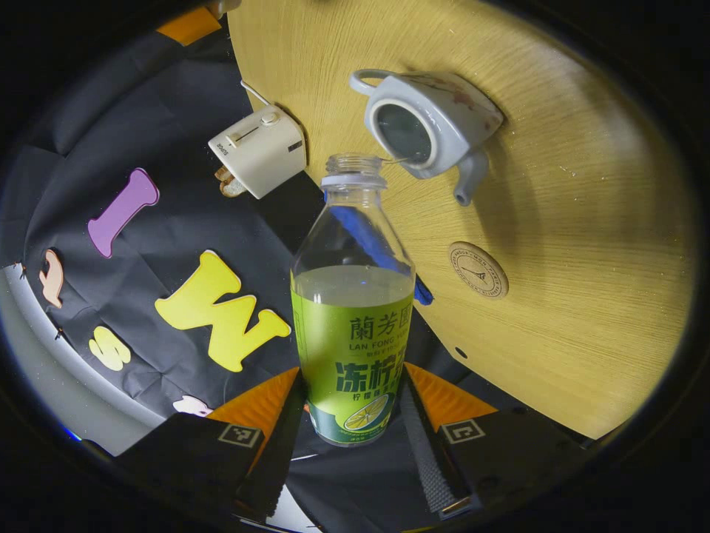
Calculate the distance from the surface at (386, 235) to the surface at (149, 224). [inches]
26.7 inches
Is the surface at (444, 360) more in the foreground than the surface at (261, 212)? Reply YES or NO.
NO
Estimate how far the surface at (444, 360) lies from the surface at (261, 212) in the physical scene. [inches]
32.0 inches
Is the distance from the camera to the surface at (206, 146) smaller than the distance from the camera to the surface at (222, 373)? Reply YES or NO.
YES
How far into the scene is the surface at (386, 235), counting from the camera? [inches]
4.1 inches
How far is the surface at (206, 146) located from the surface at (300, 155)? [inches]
12.4 inches
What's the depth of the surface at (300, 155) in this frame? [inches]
16.1 inches
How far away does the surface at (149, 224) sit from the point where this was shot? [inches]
17.8 inches
